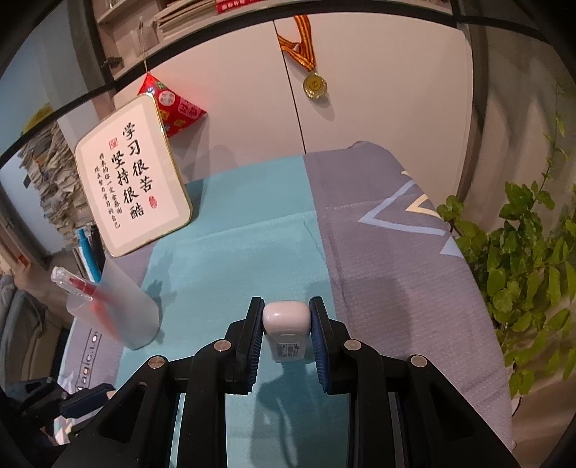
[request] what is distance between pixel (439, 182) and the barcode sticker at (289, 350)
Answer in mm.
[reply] Close to 756 millimetres.
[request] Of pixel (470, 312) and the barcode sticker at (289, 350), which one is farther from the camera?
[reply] Pixel (470, 312), by depth.
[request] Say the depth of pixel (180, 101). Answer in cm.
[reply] 41 centimetres.
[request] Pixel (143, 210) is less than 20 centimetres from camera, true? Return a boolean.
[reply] False
